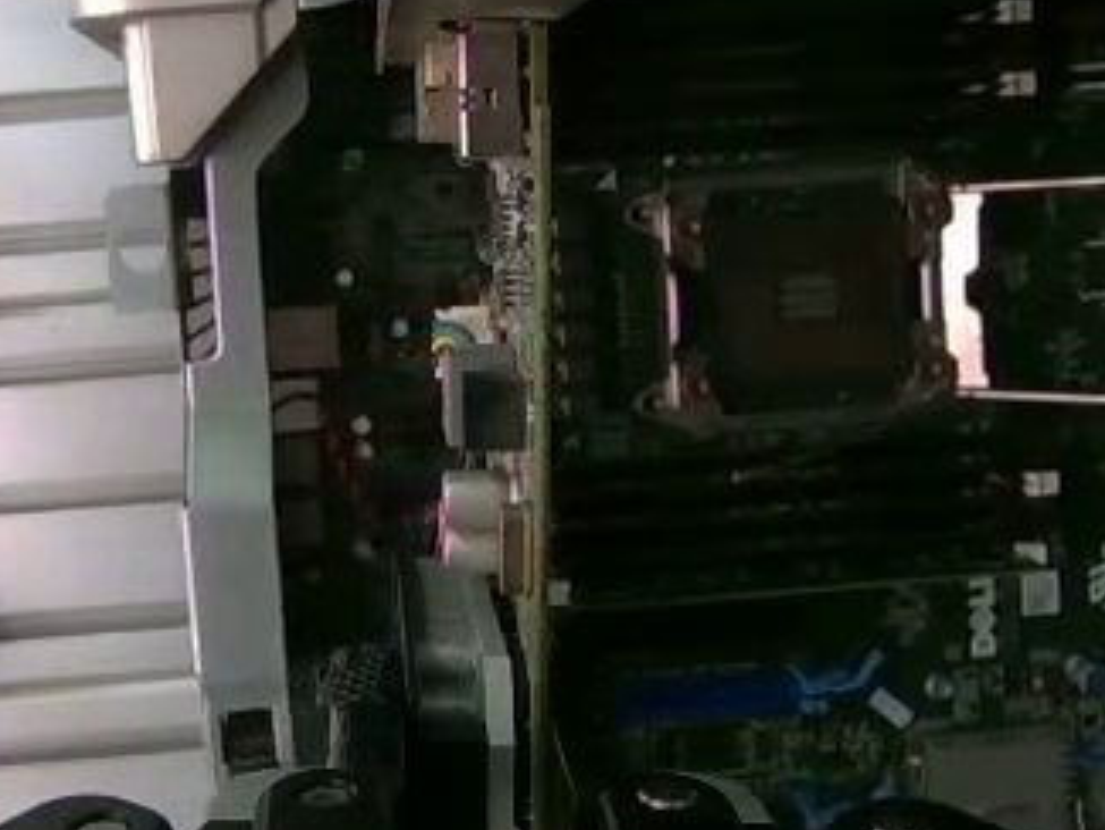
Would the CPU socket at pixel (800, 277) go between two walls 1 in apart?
No.
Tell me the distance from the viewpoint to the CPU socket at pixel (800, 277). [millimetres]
392 mm.
